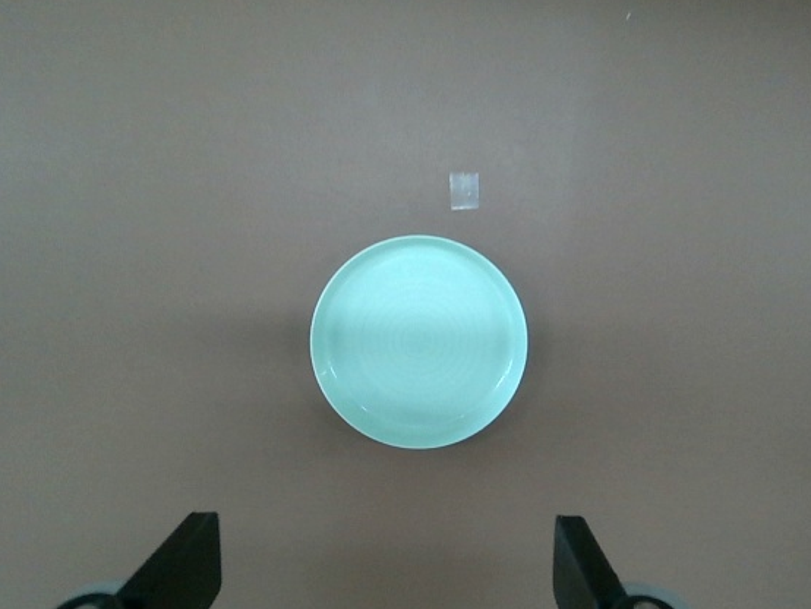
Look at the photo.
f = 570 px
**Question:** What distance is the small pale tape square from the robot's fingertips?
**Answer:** 361 millimetres

